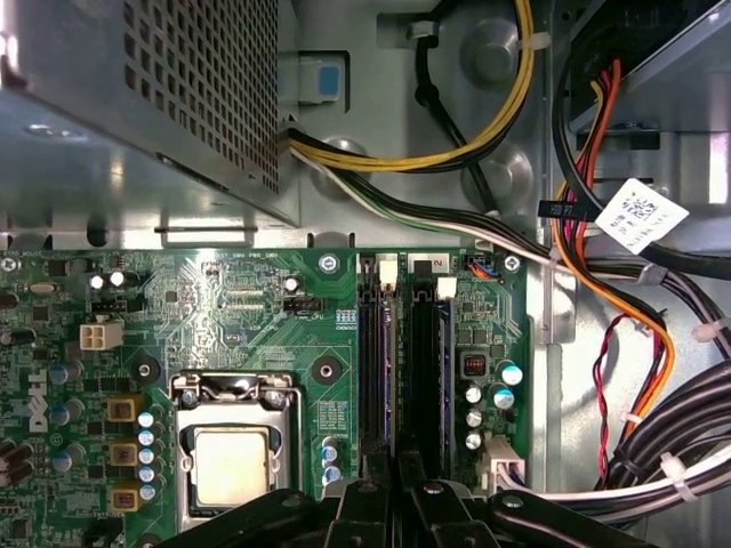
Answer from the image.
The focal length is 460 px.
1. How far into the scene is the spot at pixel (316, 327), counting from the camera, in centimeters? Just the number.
18.2
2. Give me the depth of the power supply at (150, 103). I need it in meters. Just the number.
0.066
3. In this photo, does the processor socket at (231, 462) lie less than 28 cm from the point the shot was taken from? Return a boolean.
True
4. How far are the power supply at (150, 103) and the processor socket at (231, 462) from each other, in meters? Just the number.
0.151
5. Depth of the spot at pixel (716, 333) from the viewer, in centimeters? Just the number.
13.6
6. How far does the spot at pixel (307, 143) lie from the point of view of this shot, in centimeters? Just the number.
16.7
